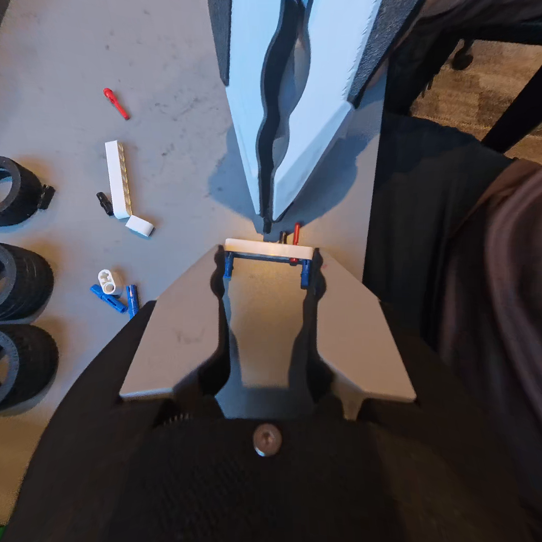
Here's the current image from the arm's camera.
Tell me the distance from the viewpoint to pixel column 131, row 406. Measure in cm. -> Roughly 5.9 centimeters
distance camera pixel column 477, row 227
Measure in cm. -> Roughly 21.5 centimeters
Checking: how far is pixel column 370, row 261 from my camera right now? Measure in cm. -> Roughly 25.8 centimeters
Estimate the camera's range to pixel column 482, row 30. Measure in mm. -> Roughly 208 millimeters
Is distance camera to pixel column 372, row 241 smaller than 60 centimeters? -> Yes
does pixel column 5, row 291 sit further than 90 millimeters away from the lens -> Yes
